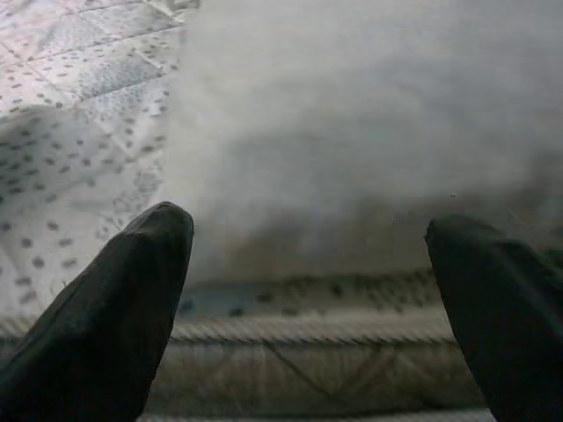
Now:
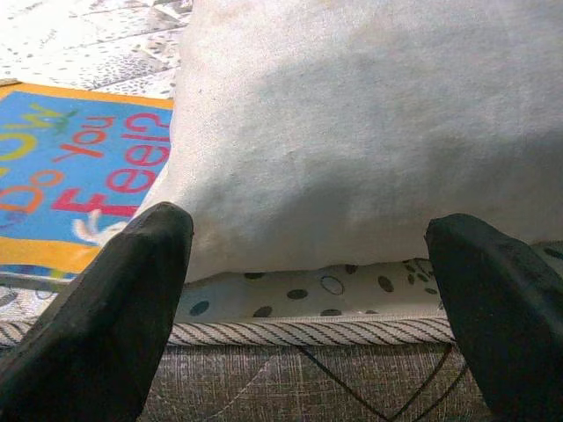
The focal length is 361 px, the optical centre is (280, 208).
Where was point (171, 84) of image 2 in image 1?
[164, 93]
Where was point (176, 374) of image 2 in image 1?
[167, 361]
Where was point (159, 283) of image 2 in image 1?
on the gripper
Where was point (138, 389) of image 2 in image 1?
on the gripper
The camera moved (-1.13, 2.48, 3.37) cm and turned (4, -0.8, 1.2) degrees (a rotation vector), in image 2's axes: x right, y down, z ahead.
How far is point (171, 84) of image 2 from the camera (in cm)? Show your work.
In image 1: (164, 93)
Lens distortion: small
Without the rotation = (164, 93) rotated by (-4, 0.8, -1.2) degrees = (170, 123)
Disparity in y = 123 − 84 = 39 px
Pixels from centre = 123 − 208 = -85 px
Depth = (focal length × move down − pixels from centre × move ahead) / disparity = (361 × 2.48 − (-85) × 3.37) / 39 = (895.28 − (-286.45)) / 39 = 1181.73 / 39 = 30.3 cm
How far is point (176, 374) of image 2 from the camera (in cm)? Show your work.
In image 1: (167, 361)
Lens distortion: small
Without the rotation = (167, 361) rotated by (-4, 0.8, -1.2) degrees = (172, 393)
Disparity in y = 393 − 374 = 19 px
Pixels from centre = 393 − 208 = 185 px
Depth = (focal length × move down − pixels from centre × move ahead) / disparity = (361 × 2.48 − 185 × 3.37) / 19 = (895.28 − 623.45) / 19 = 271.83 / 19 = 14.3 cm
